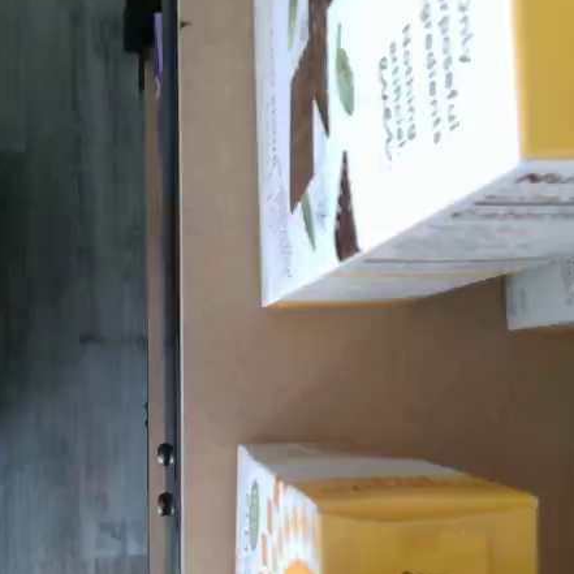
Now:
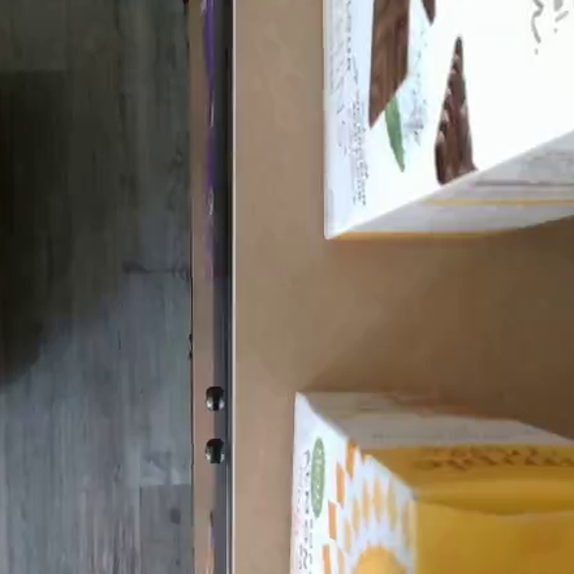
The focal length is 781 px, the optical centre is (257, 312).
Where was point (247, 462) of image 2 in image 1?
[195, 510]
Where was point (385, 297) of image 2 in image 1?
[316, 358]
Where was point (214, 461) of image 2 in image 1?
[165, 514]
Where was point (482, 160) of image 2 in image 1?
[363, 245]
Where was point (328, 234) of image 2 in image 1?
[265, 303]
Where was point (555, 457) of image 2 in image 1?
[437, 482]
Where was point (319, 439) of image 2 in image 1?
[255, 481]
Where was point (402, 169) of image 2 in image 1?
[314, 249]
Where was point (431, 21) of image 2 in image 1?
[328, 136]
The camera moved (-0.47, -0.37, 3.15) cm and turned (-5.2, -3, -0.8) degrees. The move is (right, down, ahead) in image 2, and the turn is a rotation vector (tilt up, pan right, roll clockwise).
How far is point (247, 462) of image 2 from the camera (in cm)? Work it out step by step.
In image 1: (195, 510)
Lens distortion: small
Without the rotation = (195, 510) rotated by (5.2, 3, 0.8) degrees = (235, 435)
Shift in y = 435 − 462 = -27 px
Pixels from centre = 435 − 312 = 123 px
Depth = (focal length × move down − pixels from centre × move ahead) / shift = (781 × (-0.37) − 123 × 3.15) / (-27) = (-288.97 − 387.45) / (-27) = -676.42 / (-27) = 25.1 cm
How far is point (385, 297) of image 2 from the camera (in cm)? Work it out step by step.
In image 1: (316, 358)
Lens distortion: small
Without the rotation = (316, 358) rotated by (5.2, 3, 0.8) degrees = (357, 288)
Shift in x = 357 − 385 = -28 px
Pixels from centre = 357 − 257 = 100 px
Depth = (focal length × move right − pixels from centre × move ahead) / shift = (781 × (-0.47) − 100 × 3.15) / (-28) = (-367.07 − 315) / (-28) = -682.07 / (-28) = 24.4 cm
